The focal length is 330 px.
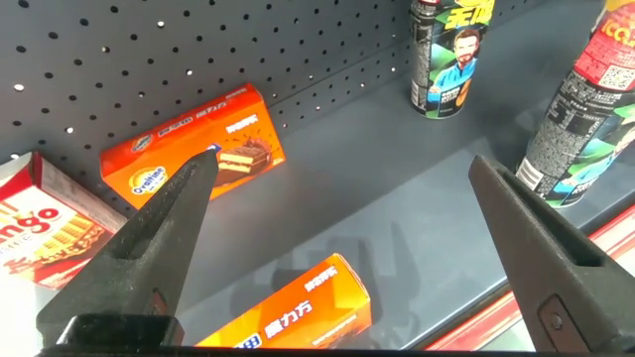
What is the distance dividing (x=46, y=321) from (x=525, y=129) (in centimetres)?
46.8

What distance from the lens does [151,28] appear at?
281 mm

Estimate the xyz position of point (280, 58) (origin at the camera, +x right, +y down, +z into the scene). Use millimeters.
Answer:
(-40, -139, 362)

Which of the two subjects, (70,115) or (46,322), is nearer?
(46,322)

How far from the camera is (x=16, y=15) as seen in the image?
23.4 centimetres

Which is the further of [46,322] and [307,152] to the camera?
[307,152]

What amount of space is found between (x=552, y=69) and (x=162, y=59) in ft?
1.65

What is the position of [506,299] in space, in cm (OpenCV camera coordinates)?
(17.2, 10.6, 29.1)

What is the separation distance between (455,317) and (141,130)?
14.13 inches

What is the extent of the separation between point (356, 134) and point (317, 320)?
268 mm

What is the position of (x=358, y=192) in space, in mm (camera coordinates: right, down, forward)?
(49, 11, 374)

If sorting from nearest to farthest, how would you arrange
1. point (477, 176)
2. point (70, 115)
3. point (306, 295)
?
1. point (477, 176)
2. point (306, 295)
3. point (70, 115)

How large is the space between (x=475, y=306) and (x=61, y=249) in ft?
1.33

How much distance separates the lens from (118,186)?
32.6cm

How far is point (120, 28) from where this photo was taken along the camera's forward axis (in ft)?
0.89

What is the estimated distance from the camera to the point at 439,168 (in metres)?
0.38

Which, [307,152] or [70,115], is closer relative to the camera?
[70,115]

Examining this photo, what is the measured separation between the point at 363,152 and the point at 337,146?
3.4cm

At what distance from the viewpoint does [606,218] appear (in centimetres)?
32.4

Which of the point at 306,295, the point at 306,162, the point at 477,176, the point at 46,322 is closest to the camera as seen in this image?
the point at 46,322

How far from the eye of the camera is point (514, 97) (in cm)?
43.1

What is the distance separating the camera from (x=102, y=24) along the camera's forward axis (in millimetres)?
261

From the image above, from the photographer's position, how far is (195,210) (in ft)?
0.35
